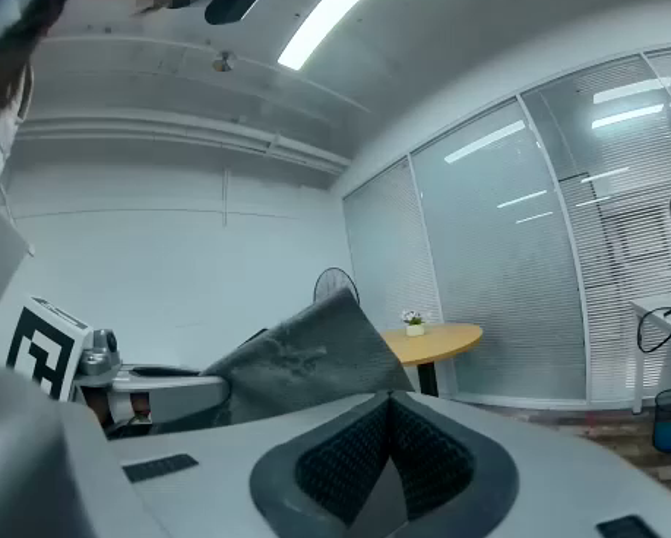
Q1. Report the depth value at pixel x=236, y=252. Tell me briefly.
A1. Roughly 225cm from the viewpoint.

Q2. Report the depth value at pixel x=293, y=224. Tell me briefly.
A2. Roughly 262cm from the viewpoint.

Q3. Report the depth value at pixel x=351, y=269. Tell me briefly.
A3. Roughly 271cm from the viewpoint.

Q4. Report the depth value at pixel x=468, y=129. Tell me briefly.
A4. Roughly 145cm from the viewpoint.

